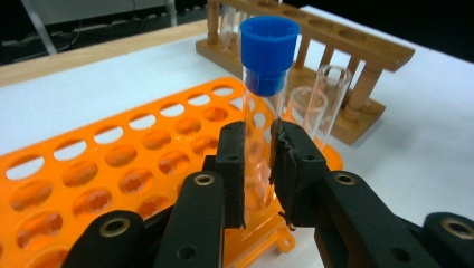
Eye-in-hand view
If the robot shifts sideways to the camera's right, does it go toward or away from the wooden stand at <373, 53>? toward
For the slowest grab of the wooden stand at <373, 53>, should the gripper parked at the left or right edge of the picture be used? left
